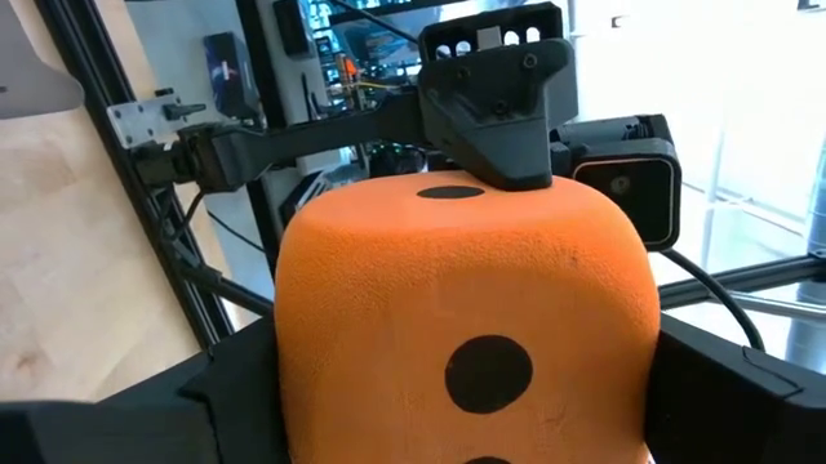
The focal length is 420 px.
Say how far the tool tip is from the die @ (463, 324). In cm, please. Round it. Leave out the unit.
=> 4
